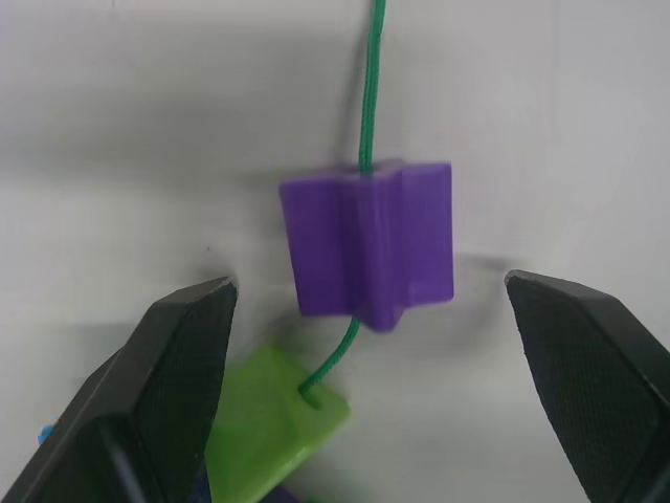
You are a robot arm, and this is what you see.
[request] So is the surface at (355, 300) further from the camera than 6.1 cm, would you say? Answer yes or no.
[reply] yes
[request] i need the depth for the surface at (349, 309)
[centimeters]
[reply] ~8.4 cm
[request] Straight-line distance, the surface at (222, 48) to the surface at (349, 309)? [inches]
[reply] ~2.5 in
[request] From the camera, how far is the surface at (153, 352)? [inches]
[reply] ~2.5 in
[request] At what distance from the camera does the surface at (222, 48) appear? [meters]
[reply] ~0.089 m
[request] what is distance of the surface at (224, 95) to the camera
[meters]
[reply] ~0.092 m
